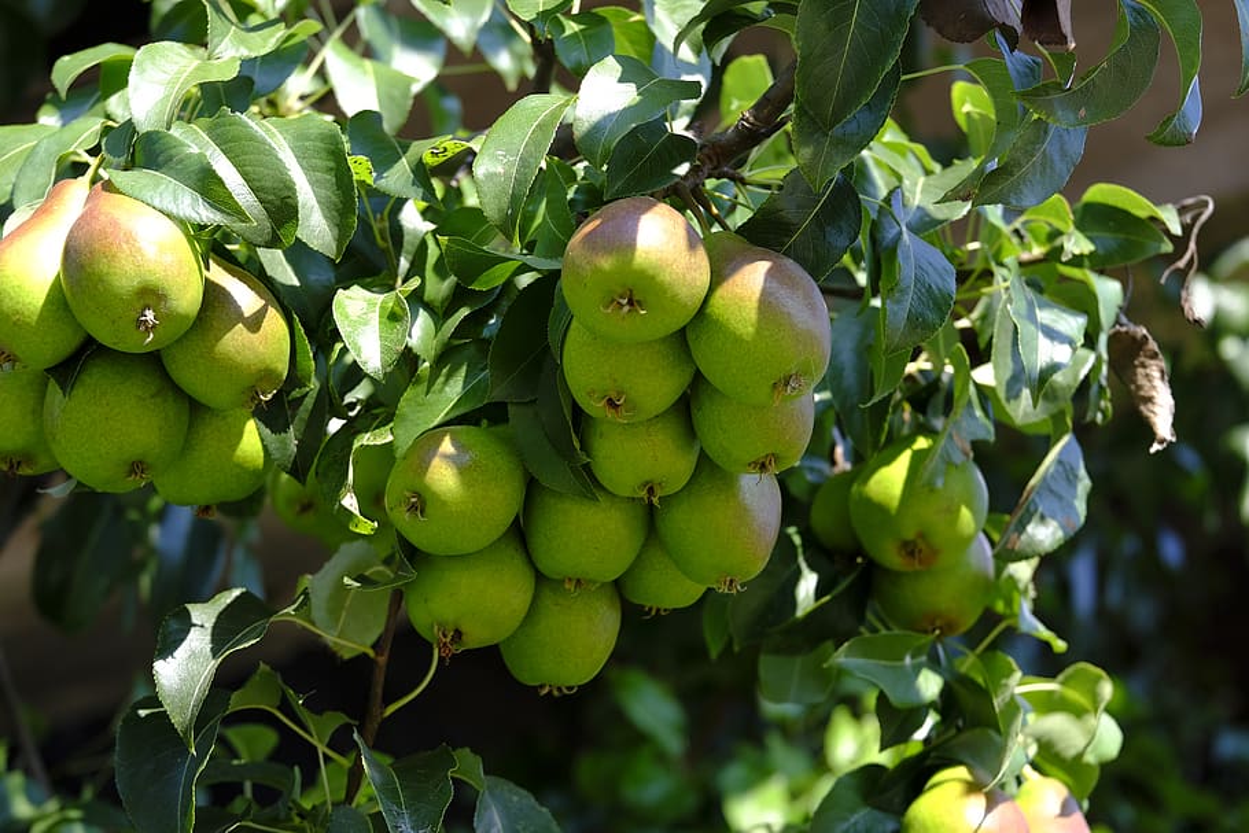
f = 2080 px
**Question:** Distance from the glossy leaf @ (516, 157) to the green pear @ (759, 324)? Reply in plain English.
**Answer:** About 144 mm, straight-line.

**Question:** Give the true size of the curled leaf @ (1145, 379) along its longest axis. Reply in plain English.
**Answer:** About 72 mm.

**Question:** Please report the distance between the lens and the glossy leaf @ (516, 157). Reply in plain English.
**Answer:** Around 920 mm.

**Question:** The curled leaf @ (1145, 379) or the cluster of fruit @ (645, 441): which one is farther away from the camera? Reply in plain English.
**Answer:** The curled leaf, I'd say.

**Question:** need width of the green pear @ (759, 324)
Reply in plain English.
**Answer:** I'd put it at 59 mm.

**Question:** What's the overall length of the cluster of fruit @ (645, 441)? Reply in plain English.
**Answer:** It comes to about 227 mm.

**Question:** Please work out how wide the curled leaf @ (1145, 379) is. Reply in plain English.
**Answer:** Approximately 23 mm.

